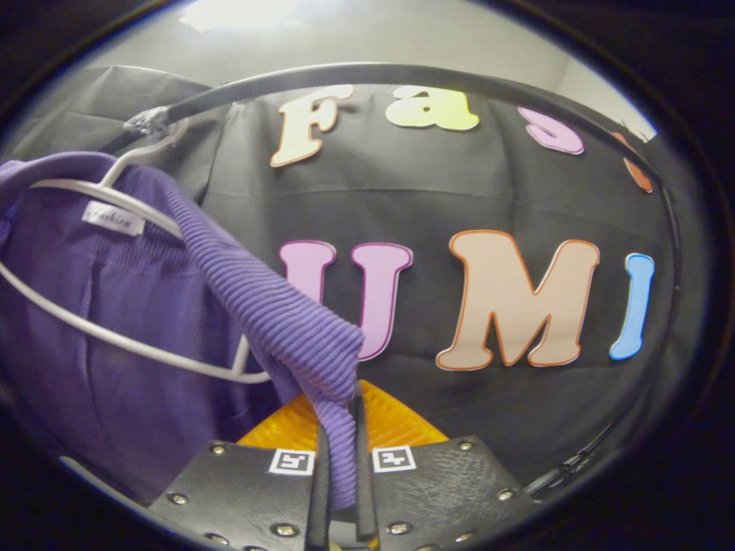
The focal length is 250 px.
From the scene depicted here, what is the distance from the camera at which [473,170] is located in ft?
1.451

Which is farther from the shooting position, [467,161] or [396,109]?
[396,109]

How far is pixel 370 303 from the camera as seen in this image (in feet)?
1.557

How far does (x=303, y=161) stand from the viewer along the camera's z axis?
55.6 cm

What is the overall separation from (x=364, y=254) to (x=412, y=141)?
33.3 cm

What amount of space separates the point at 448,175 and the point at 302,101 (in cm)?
59.1

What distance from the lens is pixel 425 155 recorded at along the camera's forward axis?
47.6cm

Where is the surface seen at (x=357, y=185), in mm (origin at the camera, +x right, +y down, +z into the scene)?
(-17, -223, 501)

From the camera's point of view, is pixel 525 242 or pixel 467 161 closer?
pixel 525 242

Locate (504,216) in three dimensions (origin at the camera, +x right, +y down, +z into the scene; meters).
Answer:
(0.269, -0.129, 0.411)

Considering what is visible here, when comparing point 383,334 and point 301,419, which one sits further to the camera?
point 383,334

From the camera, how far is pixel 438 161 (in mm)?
466

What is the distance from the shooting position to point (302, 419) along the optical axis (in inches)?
3.50

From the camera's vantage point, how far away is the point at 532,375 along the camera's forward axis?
388 millimetres

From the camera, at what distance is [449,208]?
439 millimetres

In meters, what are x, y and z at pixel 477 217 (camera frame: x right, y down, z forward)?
(0.213, -0.125, 0.424)

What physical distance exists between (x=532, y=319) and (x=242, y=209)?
2.438ft

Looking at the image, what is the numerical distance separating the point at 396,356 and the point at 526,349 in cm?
27.0

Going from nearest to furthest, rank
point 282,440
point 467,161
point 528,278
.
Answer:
point 282,440
point 528,278
point 467,161

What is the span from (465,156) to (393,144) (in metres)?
0.172

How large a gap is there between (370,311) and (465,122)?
57.5 centimetres

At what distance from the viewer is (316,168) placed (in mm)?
540

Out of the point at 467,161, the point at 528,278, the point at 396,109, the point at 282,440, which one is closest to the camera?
the point at 282,440
